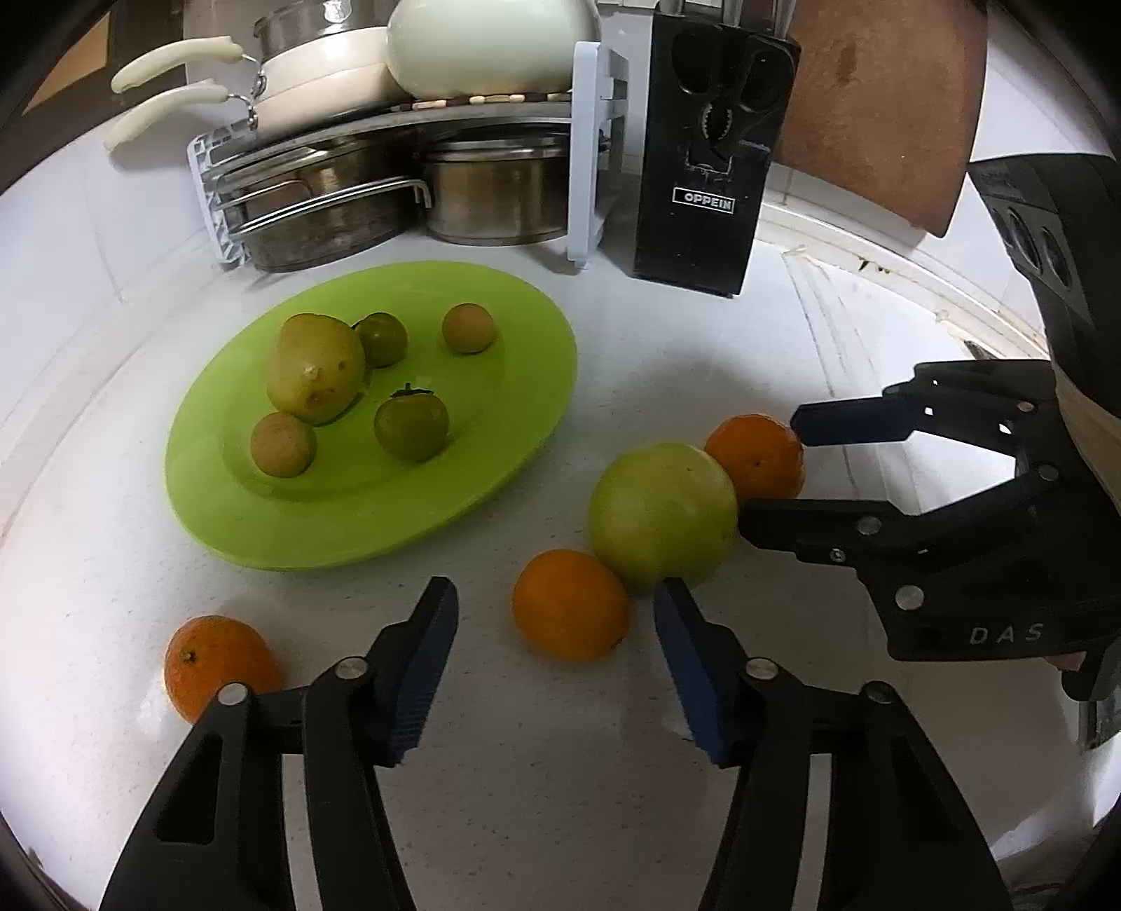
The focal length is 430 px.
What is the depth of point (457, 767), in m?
0.11
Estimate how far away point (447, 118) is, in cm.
20.1
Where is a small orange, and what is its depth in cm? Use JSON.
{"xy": [570, 604], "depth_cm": 11.4}
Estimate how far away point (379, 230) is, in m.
0.32
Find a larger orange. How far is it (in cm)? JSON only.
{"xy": [756, 455], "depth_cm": 13.9}
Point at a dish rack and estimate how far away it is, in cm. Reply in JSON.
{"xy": [581, 168], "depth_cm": 21.3}
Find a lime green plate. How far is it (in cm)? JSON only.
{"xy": [532, 392], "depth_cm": 18.2}
